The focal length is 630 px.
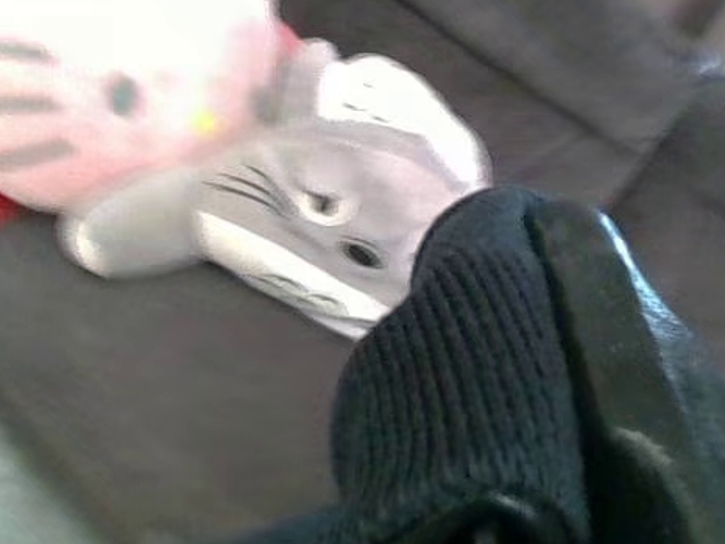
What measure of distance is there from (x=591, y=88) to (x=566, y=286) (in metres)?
0.920

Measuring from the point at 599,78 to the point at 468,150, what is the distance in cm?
28.4

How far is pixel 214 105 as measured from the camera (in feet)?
2.293

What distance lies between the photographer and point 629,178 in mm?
903

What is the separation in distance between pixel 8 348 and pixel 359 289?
371mm

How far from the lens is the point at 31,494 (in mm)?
912

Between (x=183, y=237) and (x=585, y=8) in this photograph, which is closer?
(x=183, y=237)

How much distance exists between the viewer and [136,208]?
2.134ft

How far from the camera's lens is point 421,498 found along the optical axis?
0.071m

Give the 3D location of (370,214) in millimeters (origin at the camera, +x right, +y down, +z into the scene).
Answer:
(8, -58, 627)

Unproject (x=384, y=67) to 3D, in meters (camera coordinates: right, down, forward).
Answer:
(0.028, -0.260, 0.789)

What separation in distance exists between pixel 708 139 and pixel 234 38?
2.179ft

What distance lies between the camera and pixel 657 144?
892 millimetres

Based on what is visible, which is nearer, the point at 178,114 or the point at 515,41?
the point at 178,114

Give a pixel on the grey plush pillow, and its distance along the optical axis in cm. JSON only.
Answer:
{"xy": [303, 203], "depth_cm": 63.4}

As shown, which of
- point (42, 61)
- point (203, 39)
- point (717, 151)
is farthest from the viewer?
point (717, 151)

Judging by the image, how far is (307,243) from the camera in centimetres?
64.5

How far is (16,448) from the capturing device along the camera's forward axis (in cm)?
95.1
